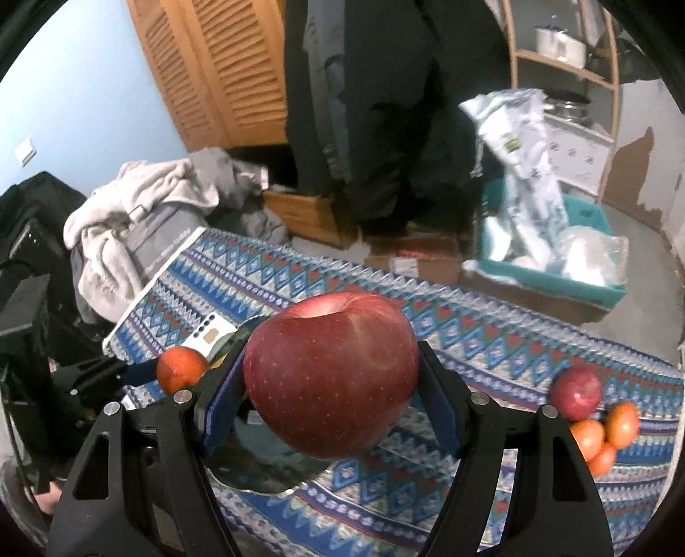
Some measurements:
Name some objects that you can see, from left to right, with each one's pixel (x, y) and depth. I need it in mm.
gray blanket: [149, 239], 515 mm
white remote control: [208, 339], 399 mm
dark round plate: [253, 458], 263 mm
wooden drawer: [329, 221], 867 mm
cardboard box: [436, 259], 677 mm
white plastic bag: [510, 122], 318 mm

